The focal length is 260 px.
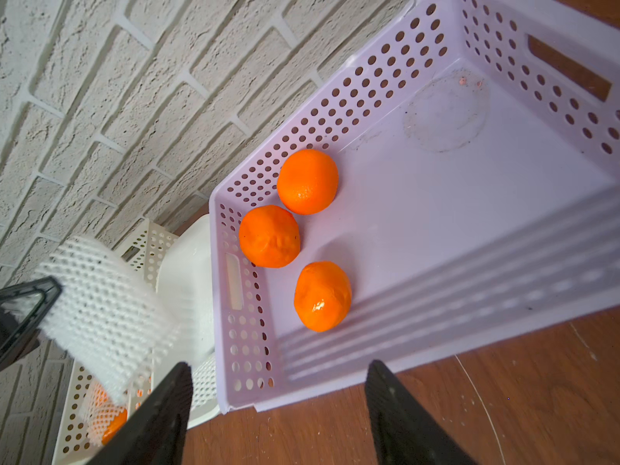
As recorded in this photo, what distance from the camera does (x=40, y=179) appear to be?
0.402 m

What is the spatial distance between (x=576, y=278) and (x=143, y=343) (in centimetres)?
33.2

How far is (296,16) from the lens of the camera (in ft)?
1.082

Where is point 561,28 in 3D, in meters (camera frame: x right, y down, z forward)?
(0.147, -0.113, 0.172)

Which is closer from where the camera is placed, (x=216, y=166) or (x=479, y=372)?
(x=479, y=372)

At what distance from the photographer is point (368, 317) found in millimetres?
260

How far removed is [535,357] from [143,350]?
0.301 metres

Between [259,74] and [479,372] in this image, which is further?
[259,74]

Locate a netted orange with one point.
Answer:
(109, 422)

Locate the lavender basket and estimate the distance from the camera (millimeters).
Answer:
(383, 73), 282 millimeters

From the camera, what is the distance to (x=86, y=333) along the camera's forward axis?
0.216 m

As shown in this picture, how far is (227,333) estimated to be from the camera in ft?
0.837

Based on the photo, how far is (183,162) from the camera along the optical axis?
447 mm

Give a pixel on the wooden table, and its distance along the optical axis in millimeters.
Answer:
(484, 403), 199 millimeters

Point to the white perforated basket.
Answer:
(145,249)

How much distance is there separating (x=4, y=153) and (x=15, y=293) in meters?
0.318

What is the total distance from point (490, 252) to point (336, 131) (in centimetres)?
19.5

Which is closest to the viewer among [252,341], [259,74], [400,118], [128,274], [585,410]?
[585,410]

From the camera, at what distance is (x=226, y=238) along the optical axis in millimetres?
321

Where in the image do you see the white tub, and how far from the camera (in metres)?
(186, 281), 0.420 metres

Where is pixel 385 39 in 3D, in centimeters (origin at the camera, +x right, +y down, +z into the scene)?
(7.0, -17.2, 25.7)

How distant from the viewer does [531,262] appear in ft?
0.685

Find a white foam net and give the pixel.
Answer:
(102, 306)
